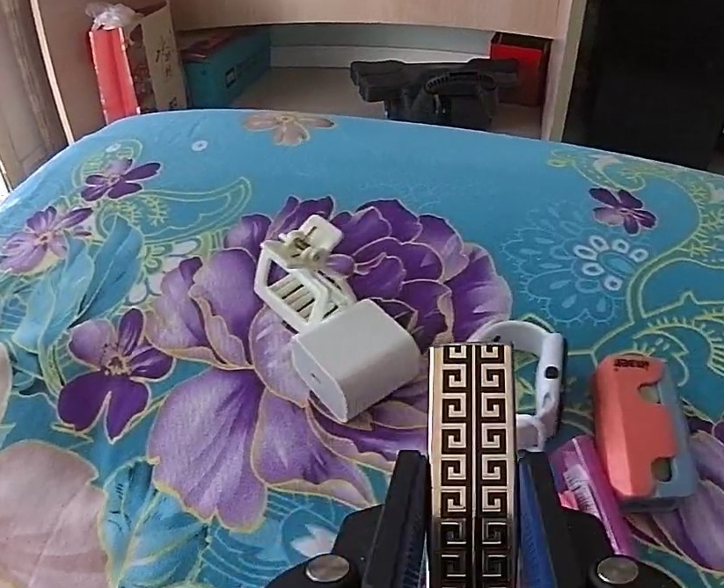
[request] Depth estimate for point (144, 92), please.
[reply] around 121.2 cm
[request] How far away from the viewer does the white clip at (303, 277) sit?
[reply] around 25.2 cm
[request] Give me the range from the camera to point (303, 321).
[reply] around 26.1 cm
[request] How far into the scene is point (138, 33), counting from the camera?
[reply] around 112.0 cm
[request] the depth at point (402, 366)?
[reply] around 23.2 cm
